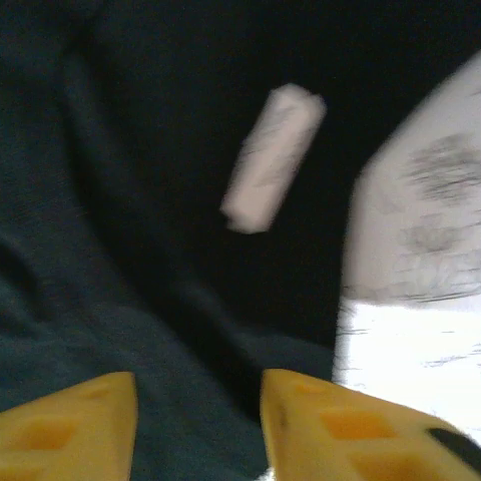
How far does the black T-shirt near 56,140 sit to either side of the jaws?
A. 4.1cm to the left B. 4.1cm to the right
A
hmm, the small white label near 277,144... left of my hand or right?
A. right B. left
A
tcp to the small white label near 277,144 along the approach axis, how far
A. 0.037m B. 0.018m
A
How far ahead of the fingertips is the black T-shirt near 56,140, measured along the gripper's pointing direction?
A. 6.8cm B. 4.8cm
B
